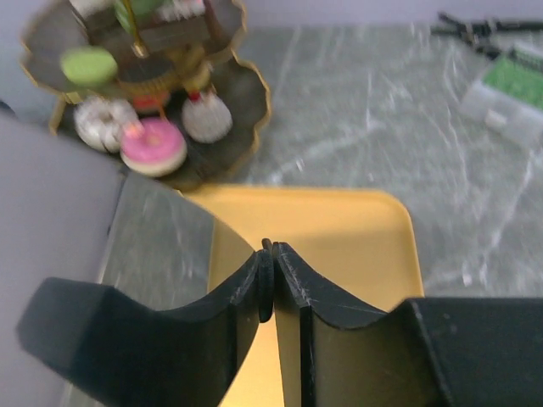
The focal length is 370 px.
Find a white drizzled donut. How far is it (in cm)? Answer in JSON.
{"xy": [103, 116], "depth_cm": 41.8}
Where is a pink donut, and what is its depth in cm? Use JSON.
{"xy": [153, 153], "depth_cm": 38.6}
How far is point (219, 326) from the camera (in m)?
0.08
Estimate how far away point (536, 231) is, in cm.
35.2
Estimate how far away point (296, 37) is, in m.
0.53
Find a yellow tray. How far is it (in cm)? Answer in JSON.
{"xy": [346, 228], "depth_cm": 36.4}
